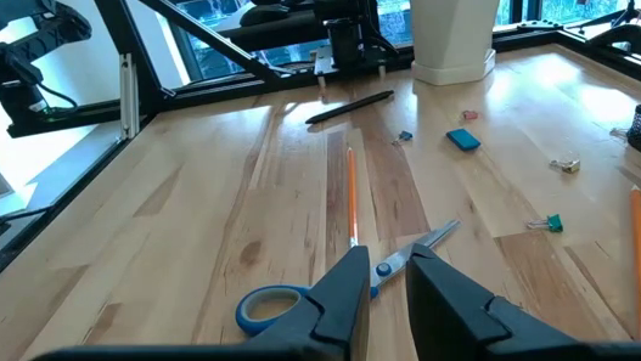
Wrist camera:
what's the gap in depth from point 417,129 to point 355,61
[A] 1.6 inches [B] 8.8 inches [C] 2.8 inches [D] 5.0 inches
[B]
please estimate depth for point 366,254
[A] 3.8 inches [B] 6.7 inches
[A]
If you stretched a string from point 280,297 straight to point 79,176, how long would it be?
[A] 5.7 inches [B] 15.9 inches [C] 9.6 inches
[B]
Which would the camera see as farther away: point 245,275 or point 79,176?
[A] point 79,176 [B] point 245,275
[A]
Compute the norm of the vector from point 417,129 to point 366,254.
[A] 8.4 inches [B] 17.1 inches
[B]
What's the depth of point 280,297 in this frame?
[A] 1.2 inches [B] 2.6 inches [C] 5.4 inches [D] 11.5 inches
[D]
